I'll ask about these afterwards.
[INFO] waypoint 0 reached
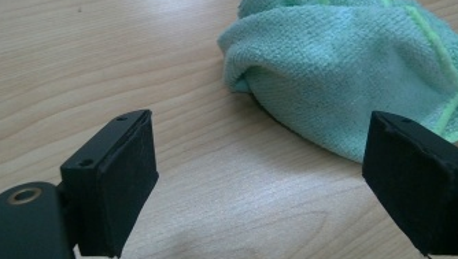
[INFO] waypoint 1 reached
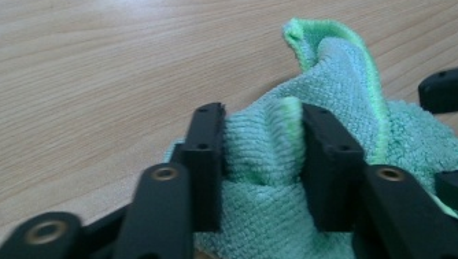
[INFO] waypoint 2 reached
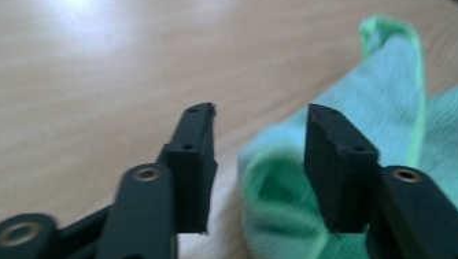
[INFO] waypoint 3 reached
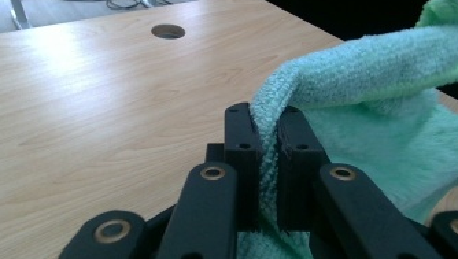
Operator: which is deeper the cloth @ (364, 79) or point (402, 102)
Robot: Of the cloth @ (364, 79) and point (402, 102), the one farther from the camera is point (402, 102).
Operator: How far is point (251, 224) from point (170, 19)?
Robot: In the real scene, point (251, 224) and point (170, 19) are separated by 45.1cm, point to point.
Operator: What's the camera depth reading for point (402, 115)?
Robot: The depth of point (402, 115) is 15.1cm.
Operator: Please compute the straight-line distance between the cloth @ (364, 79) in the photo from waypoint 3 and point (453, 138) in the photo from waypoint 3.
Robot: A straight line from the cloth @ (364, 79) in the photo from waypoint 3 to point (453, 138) in the photo from waypoint 3 would be 9.2cm long.
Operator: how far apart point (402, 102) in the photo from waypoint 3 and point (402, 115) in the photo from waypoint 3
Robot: Point (402, 102) in the photo from waypoint 3 and point (402, 115) in the photo from waypoint 3 are 1.2cm apart.
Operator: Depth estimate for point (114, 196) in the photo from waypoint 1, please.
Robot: The picture puts point (114, 196) in the photo from waypoint 1 at a depth of 14.5cm.
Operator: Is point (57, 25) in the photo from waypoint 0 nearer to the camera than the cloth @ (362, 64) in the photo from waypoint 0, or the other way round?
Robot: In the depth comparison of the cloth @ (362, 64) in the photo from waypoint 0 and point (57, 25) in the photo from waypoint 0, the closer one is the cloth @ (362, 64) in the photo from waypoint 0.
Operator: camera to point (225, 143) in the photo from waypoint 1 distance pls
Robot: Seen from the camera, point (225, 143) in the photo from waypoint 1 lies at a depth of 9.1cm.
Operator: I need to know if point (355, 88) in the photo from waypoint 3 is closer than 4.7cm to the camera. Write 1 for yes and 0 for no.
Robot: 0
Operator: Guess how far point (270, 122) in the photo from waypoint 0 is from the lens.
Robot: The estimated depth of point (270, 122) in the photo from waypoint 0 from the camera is 17.3cm.
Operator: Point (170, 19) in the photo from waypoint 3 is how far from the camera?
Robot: Point (170, 19) in the photo from waypoint 3 lies at roughly 47.8cm from the camera.
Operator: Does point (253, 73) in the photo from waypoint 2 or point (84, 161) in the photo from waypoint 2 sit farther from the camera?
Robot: Out of point (253, 73) in the photo from waypoint 2 and point (84, 161) in the photo from waypoint 2, the one further from the camera is point (253, 73) in the photo from waypoint 2.
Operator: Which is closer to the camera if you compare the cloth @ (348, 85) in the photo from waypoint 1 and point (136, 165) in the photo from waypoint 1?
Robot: Between the cloth @ (348, 85) in the photo from waypoint 1 and point (136, 165) in the photo from waypoint 1, the one more in the foreground is the cloth @ (348, 85) in the photo from waypoint 1.
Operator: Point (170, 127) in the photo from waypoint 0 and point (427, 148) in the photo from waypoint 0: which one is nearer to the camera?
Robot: Of point (427, 148) in the photo from waypoint 0 and point (170, 127) in the photo from waypoint 0, the one nearer the lens is point (427, 148) in the photo from waypoint 0.
